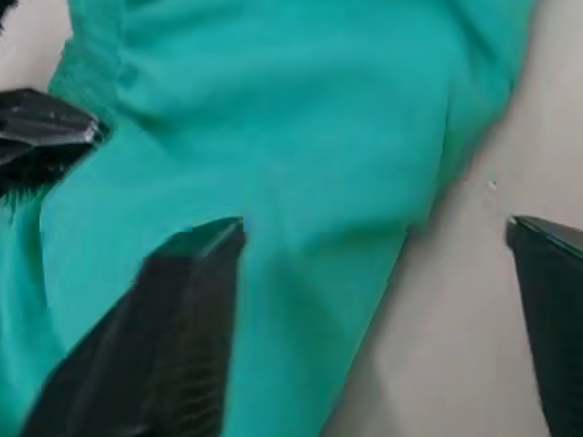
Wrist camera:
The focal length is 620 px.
(1) what's the real distance point column 277, row 186 to point column 402, row 335
I need it in inches.
Solution: 1.7
(2) depth from camera for point column 24, row 281
I need it in inches.
Solution: 8.3
(3) what is distance of point column 97, row 138 to the camera
I need it in inches.
Solution: 8.1
